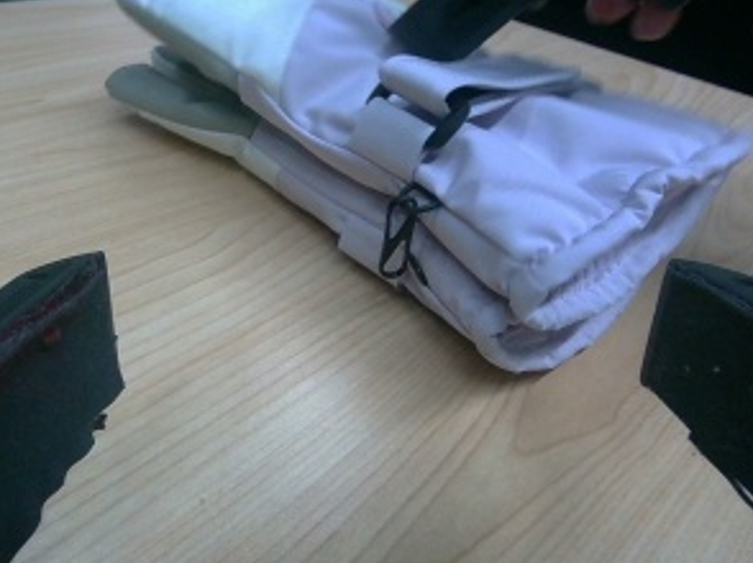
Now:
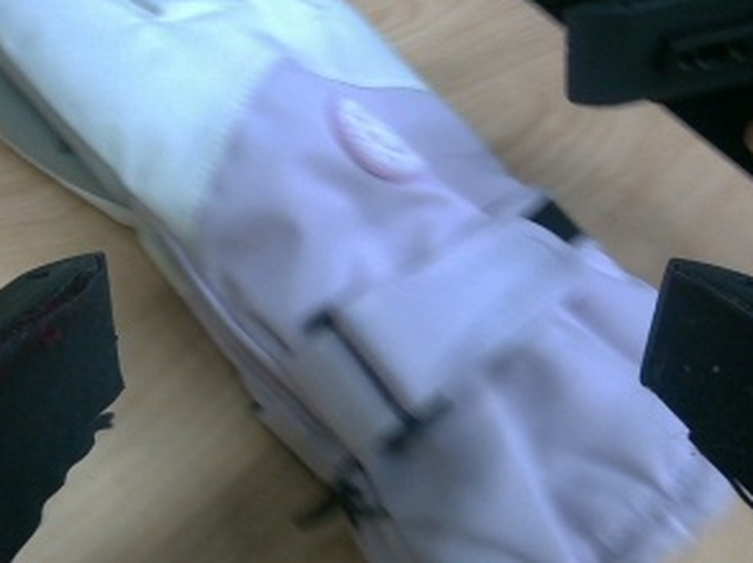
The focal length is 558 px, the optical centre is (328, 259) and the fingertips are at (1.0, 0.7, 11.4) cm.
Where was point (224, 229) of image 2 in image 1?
[304, 73]
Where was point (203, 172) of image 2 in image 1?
[288, 43]
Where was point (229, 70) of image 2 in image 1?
out of view
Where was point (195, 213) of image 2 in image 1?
[283, 66]
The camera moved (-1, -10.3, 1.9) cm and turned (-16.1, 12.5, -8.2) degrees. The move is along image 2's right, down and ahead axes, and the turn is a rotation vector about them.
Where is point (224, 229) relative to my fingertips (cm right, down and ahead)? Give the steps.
Same point in image 1: (304, 73)
Lens distortion: small
Corrected for the turn = (304, 73) rotated by (16.1, -12.5, 8.2) degrees = (210, -146)
Shift in y = -146 - 229 = -375 px
Pixels from centre = -146 - 259 = -405 px
Depth = (focal length * move down - pixels from centre * move ahead) / shift = (558 * (-10.3) - (-405) * 1.9) / (-375) = (-5747.4 - (-769.5)) / (-375) = -4977.9 / (-375) = 13.3 cm
Right of the camera = (x - centre x) * depth / focal length = (224 - 328) * 13.3 / 558 = -2.5 cm
Down from the camera = (y - centre y) * depth / focal length = (229 - 259) * 13.3 / 558 = -0.7 cm
Offset = (right, down, depth) - fingertips = (-2.5, -0.7, 13.3) - (1.0, 0.7, 11.4) = (-3.5, -1.4, 1.9) cm
Between the fingers? no
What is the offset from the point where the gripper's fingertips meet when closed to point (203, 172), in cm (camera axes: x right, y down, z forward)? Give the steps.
Same point in image 1: (288, 43)
Lens distortion: small
Corrected for the turn = (288, 43) rotated by (16.1, -12.5, 8.2) degrees = (194, -194)
Shift in y = -194 - 172 = -366 px
Pixels from centre = -194 - 259 = -453 px
Depth = (focal length * move down - pixels from centre * move ahead) / shift = (558 * (-10.3) - (-453) * 1.9) / (-366) = (-5747.4 - (-860.7)) / (-366) = -4886.7 / (-366) = 13.4 cm
Right of the camera = (x - centre x) * depth / focal length = (203 - 328) * 13.4 / 558 = -3.0 cm
Down from the camera = (y - centre y) * depth / focal length = (172 - 259) * 13.4 / 558 = -2.1 cm
Offset = (right, down, depth) - fingertips = (-3.0, -2.1, 13.4) - (1.0, 0.7, 11.4) = (-4.0, -2.8, 2.0) cm
Between the fingers? no
